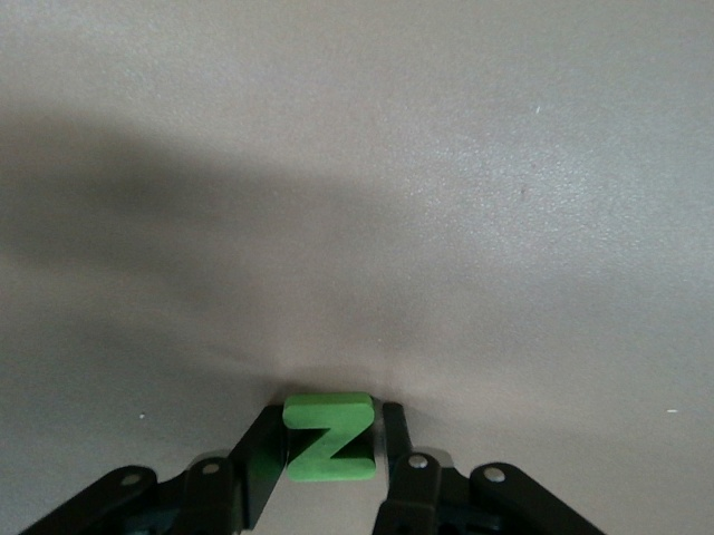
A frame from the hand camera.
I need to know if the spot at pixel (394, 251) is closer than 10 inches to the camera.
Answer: Yes.
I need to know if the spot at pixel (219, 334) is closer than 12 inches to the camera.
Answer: Yes.
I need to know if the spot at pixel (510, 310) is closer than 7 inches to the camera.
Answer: Yes.
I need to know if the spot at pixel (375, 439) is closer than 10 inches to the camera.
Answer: Yes.
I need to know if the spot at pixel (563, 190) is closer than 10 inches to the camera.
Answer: Yes.
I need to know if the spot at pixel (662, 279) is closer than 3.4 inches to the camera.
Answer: No.
